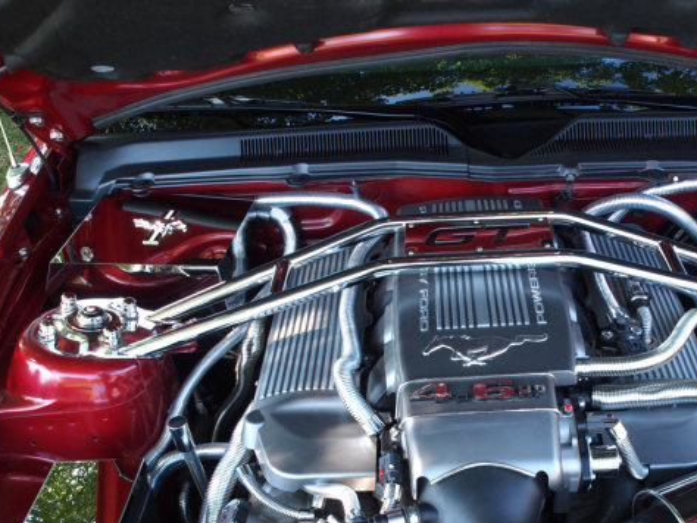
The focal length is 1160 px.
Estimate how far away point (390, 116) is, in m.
1.763
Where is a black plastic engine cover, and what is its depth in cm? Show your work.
Pixel: (481, 325)
Edges: (387, 328), (577, 320)
Size in the image = sqrt((577 - 387)^2 + (328 - 320)^2) = 190 px
Actual size ≈ 22.1 cm
Depth = focal length * actual size / size in the image = 1160 * 22.1 / 190 = 134.9 cm
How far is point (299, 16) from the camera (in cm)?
147.4
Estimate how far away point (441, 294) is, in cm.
139.3
